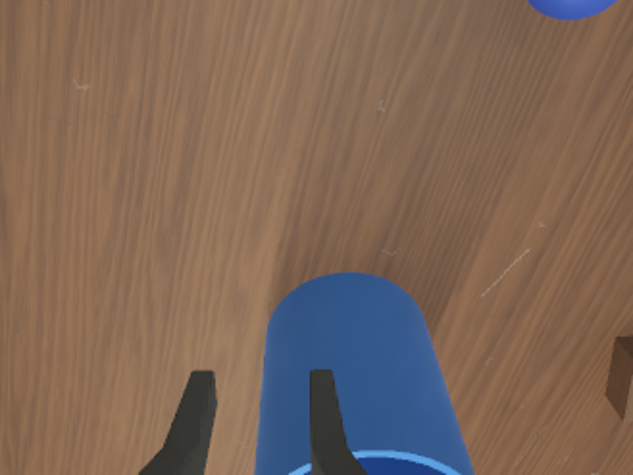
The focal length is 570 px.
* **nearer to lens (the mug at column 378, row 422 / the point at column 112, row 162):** The mug at column 378, row 422
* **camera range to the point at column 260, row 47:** 22.6 cm
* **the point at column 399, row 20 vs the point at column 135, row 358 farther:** The point at column 135, row 358
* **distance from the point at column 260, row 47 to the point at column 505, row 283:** 16.4 cm
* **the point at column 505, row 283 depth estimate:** 28.4 cm
